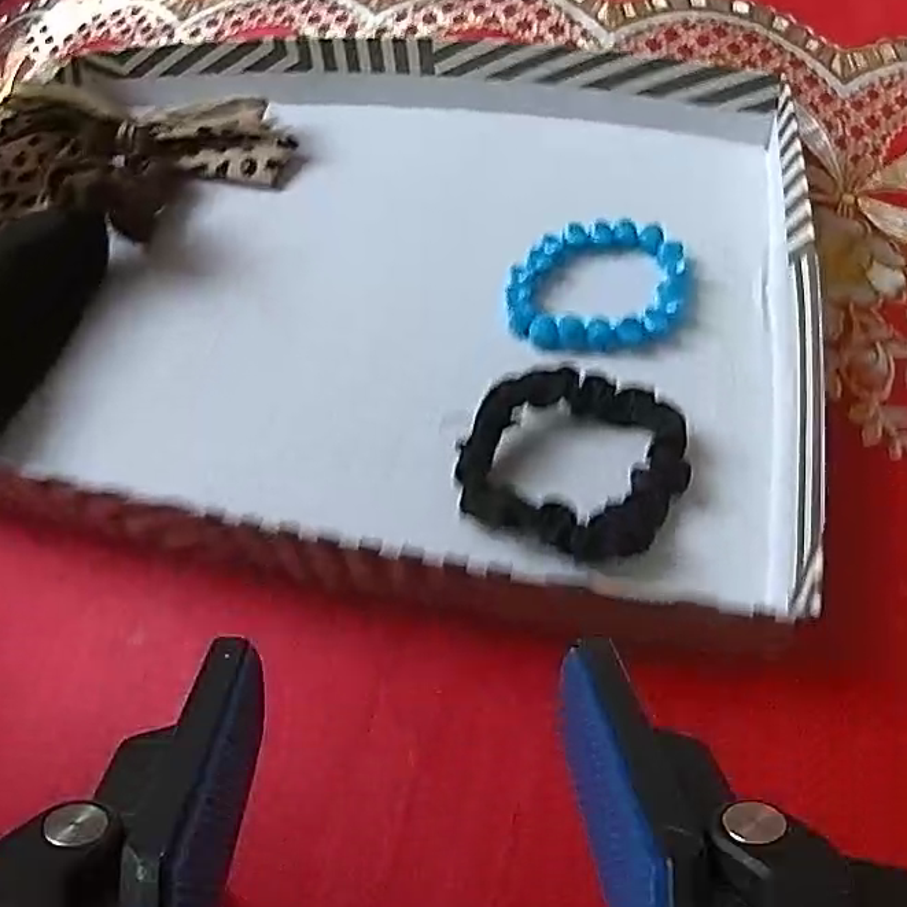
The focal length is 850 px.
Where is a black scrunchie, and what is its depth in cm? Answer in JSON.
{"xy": [622, 530], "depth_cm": 21.1}
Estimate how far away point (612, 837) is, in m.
0.087
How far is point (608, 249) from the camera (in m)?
0.286
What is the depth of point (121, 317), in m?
0.301
